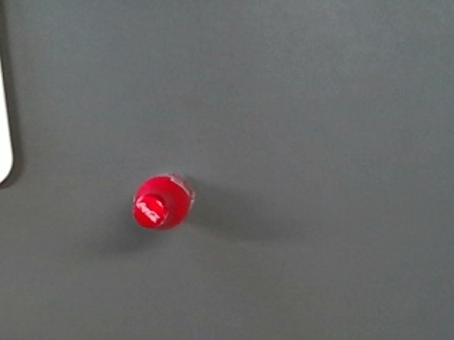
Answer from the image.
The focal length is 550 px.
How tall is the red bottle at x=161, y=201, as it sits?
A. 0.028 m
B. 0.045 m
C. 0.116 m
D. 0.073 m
C
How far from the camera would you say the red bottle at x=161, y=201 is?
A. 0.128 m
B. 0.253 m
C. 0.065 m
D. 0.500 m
D
